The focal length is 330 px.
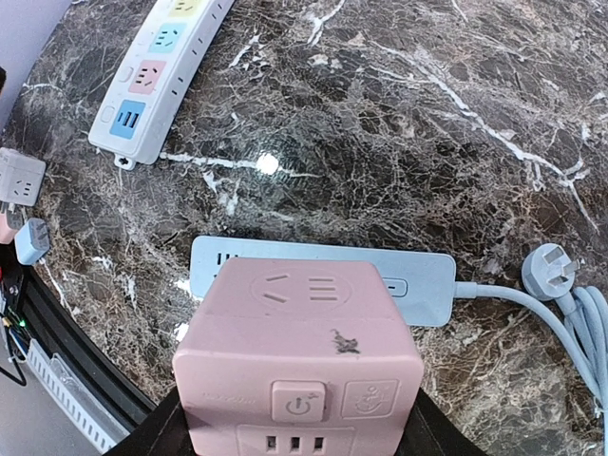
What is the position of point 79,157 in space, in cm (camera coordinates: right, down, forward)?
(-24.1, -8.0, 30.3)

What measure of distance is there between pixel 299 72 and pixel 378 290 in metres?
0.203

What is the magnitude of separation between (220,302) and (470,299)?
17.6 cm

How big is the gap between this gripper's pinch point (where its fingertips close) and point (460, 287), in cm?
13.4

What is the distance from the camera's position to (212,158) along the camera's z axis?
25.4 centimetres

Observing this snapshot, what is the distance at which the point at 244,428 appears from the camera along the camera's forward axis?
0.071 meters

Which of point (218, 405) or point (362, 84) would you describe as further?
point (362, 84)

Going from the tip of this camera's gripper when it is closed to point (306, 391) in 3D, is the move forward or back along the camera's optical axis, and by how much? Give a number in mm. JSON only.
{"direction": "back", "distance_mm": 27}

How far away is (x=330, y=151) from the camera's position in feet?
0.750

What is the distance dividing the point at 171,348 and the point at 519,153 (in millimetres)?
312

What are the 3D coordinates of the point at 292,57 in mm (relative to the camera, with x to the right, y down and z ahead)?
(-3, -141, 244)

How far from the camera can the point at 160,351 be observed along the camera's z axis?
25.2 centimetres

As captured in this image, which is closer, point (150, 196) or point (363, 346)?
point (363, 346)

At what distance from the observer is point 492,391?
0.181 metres

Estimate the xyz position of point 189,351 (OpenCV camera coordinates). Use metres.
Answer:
(-0.024, 0.027, 0.067)

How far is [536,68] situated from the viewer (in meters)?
0.189

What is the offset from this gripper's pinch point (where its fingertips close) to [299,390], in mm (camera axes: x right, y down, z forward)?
(1, -16, -27)

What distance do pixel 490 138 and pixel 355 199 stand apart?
0.361 feet

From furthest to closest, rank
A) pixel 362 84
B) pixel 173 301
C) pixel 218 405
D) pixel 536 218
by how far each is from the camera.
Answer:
pixel 173 301, pixel 362 84, pixel 536 218, pixel 218 405

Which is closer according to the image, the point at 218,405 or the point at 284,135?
the point at 218,405

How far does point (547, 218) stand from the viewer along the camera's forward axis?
182mm

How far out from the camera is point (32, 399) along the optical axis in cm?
30.3

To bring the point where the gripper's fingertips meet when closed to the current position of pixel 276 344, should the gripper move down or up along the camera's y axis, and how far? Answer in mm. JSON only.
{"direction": "up", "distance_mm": 26}

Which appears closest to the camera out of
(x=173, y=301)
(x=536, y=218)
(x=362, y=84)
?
(x=536, y=218)

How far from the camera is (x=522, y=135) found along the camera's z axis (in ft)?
0.627

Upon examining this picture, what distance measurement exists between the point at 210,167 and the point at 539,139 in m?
0.257

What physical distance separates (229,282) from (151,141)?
20.4 cm
